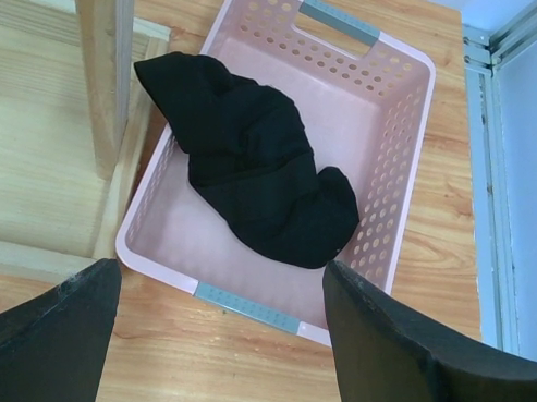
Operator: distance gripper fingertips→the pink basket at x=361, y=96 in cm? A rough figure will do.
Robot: About 42 cm.
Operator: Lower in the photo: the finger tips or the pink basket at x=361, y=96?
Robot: The finger tips.
